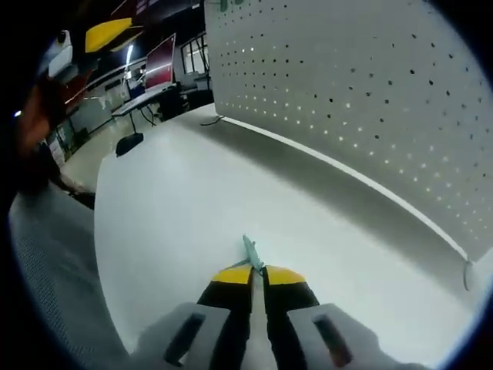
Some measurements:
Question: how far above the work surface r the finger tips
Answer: The tips are 20 mm up.

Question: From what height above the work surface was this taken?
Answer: The camera is at 149 mm.

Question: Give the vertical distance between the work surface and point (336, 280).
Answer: It's 0 mm up.

